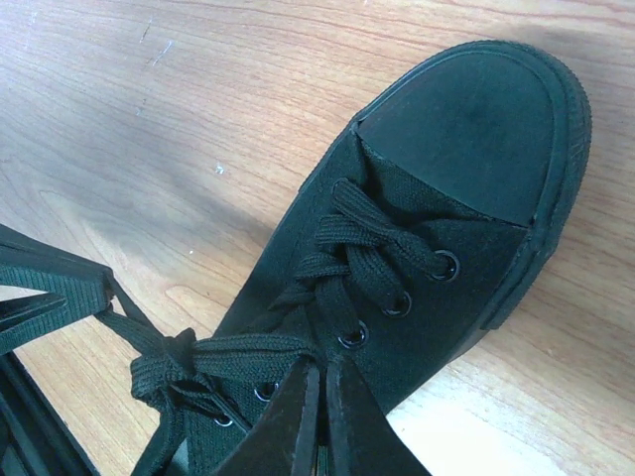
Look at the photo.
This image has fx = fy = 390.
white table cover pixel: no white table cover visible
Euclidean distance the spot at [471, 270] to the shoe at [466, 129]: 0.04 m
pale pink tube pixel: not found
